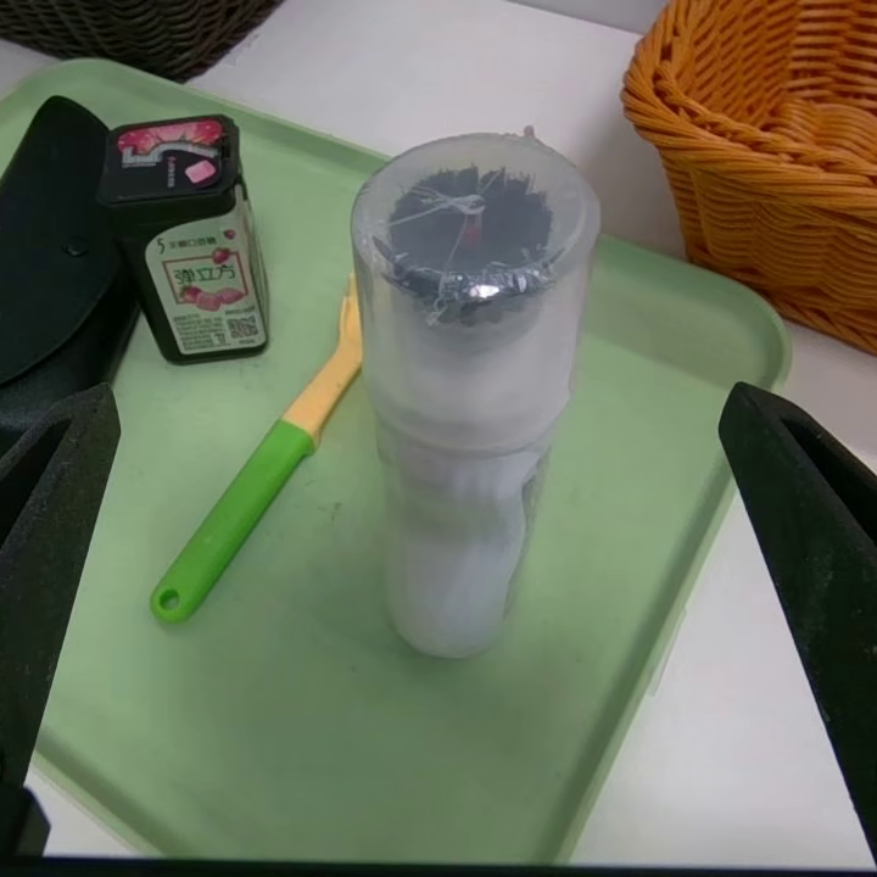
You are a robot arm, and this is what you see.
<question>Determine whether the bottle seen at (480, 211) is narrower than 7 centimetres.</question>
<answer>yes</answer>
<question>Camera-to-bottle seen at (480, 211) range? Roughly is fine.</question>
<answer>12 centimetres</answer>
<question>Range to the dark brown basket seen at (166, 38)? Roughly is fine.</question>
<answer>38 centimetres</answer>
